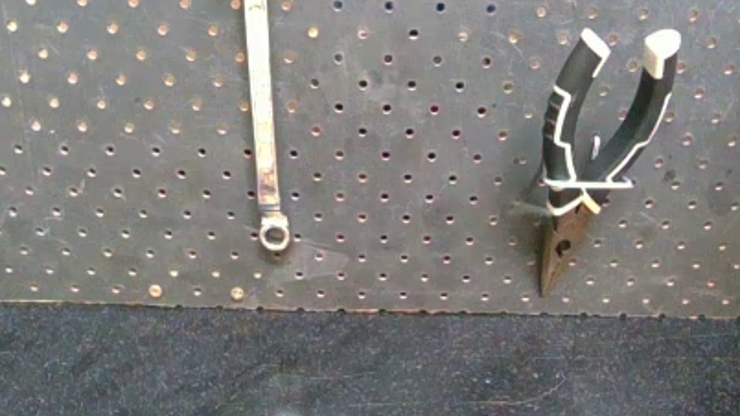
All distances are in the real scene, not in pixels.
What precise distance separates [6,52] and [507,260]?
30.2 cm

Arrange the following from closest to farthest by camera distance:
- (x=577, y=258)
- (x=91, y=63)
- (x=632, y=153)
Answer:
(x=632, y=153) < (x=91, y=63) < (x=577, y=258)

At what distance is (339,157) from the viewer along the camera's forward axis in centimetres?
34.2

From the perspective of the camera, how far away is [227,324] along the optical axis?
0.368 meters

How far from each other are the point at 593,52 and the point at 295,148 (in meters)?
0.162

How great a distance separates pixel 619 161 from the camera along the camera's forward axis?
0.994 feet

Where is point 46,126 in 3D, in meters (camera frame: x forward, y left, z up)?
(0.338, 0.180, 0.045)

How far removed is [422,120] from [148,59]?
149mm

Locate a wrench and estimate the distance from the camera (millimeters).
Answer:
[256, 89], 324 millimeters

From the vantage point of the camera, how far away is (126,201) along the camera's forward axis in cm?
35.5

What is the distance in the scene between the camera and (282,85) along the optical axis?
327 mm

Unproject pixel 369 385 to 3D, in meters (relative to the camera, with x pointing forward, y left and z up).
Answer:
(0.321, 0.000, -0.098)

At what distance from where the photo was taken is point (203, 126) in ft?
1.103

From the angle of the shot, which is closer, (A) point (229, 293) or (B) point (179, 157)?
(B) point (179, 157)

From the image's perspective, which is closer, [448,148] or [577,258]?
[448,148]

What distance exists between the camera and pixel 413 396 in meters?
0.313

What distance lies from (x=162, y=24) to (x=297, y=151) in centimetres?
9.4

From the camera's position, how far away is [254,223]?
35.9 cm
